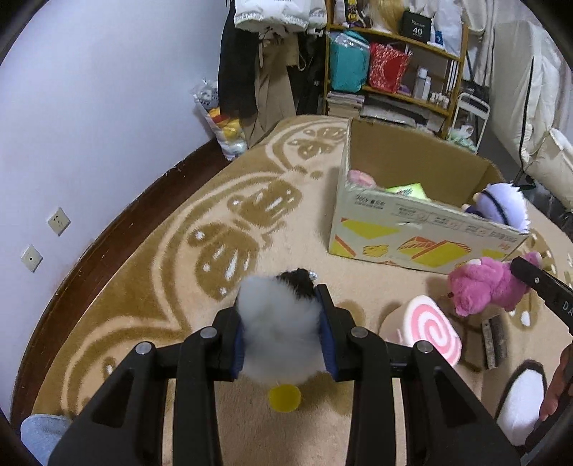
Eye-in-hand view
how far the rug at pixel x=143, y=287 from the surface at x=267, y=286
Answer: 8.7 inches
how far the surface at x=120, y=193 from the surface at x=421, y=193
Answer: 42.9 inches
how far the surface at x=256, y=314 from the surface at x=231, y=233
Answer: 8.1 inches
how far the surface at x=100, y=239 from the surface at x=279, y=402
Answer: 41.8 inches
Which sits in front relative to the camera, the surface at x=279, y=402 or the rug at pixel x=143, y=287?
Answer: the surface at x=279, y=402
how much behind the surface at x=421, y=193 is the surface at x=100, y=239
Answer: 20.4 inches
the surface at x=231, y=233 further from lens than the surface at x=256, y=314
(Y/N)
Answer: Y
